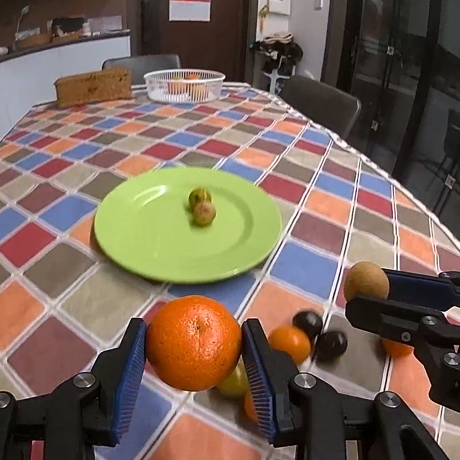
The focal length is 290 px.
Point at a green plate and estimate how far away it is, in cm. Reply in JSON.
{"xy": [145, 230], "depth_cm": 33.8}
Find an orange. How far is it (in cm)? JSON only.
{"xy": [193, 335], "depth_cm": 10.0}
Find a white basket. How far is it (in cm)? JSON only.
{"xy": [167, 86], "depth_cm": 76.4}
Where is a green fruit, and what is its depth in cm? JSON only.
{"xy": [235, 384], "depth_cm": 19.1}
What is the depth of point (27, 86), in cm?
148.2
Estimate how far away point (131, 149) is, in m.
0.527
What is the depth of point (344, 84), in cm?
155.4
